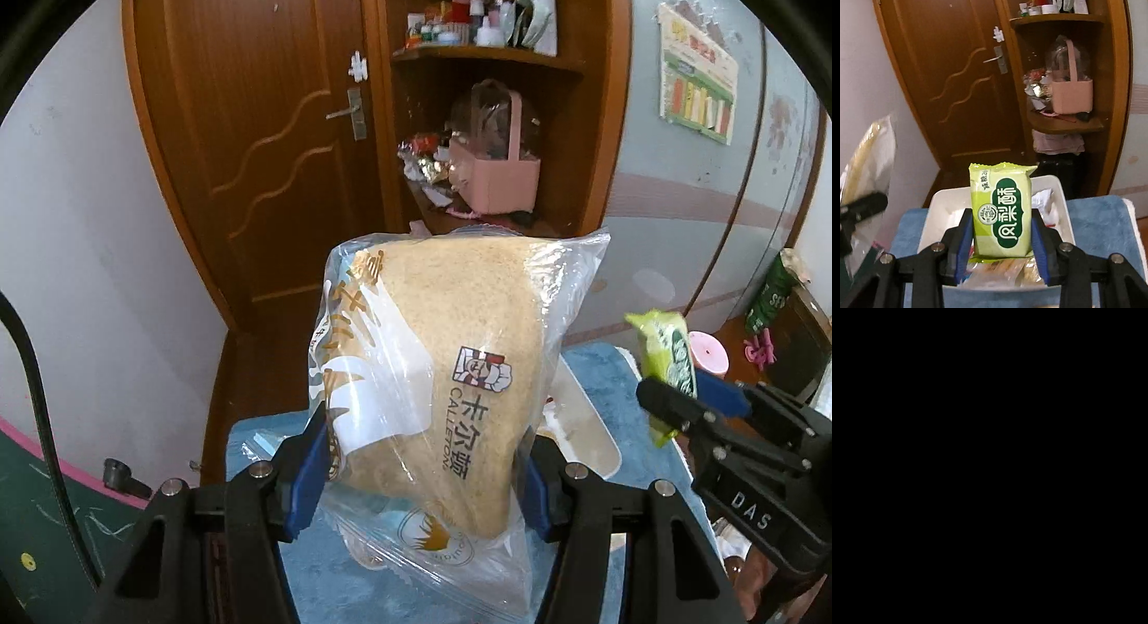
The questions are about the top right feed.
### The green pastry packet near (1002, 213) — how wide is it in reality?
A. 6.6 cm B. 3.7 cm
B

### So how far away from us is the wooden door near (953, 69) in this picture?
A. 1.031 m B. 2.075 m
A

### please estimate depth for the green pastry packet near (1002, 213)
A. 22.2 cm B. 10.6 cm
B

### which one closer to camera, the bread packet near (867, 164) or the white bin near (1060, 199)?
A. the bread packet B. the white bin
A

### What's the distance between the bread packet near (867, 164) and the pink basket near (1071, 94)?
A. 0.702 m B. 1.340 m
A

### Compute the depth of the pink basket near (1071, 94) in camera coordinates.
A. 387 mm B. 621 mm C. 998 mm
B

